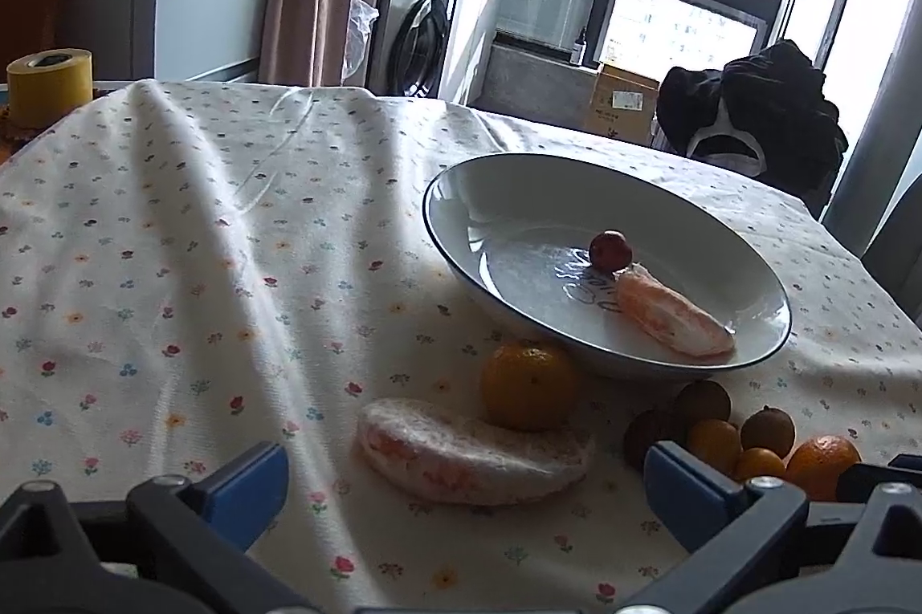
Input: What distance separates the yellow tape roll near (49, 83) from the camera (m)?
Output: I'd say 0.367 m.
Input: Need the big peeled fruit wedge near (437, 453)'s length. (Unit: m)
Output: Estimated 0.078 m.
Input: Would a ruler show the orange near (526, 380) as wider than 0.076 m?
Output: No.
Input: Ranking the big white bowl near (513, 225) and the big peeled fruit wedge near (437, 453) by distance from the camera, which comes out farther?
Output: The big white bowl, by depth.
